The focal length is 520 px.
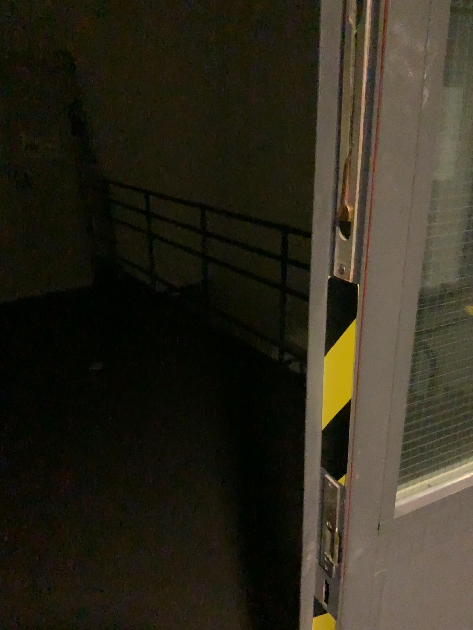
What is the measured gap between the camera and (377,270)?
0.52 metres

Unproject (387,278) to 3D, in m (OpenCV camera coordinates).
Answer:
(0.15, -0.03, 0.51)

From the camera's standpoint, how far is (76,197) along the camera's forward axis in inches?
182

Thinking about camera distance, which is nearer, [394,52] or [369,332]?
[394,52]

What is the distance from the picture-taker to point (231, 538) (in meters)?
1.95

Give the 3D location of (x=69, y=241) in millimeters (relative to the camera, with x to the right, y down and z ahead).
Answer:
(-1488, -598, 4688)

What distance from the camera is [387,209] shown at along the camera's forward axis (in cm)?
50

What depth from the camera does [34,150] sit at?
172 inches

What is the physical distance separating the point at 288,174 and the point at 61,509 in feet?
11.4

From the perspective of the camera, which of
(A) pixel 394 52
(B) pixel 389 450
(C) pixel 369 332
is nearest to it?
(A) pixel 394 52

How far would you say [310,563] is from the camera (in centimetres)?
66

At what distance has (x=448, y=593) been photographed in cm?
75

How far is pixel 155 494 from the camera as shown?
218cm

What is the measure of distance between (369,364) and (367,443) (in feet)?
0.30

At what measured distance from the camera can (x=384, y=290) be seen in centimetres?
52

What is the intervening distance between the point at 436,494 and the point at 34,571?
1658 millimetres

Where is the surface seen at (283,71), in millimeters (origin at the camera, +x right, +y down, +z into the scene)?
(406, -2011, 4453)

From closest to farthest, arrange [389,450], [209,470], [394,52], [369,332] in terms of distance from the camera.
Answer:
[394,52]
[369,332]
[389,450]
[209,470]

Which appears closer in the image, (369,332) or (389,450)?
(369,332)

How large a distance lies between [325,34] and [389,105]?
0.14 metres

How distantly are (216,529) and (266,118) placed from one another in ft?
12.4

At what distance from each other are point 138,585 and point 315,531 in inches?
54.3
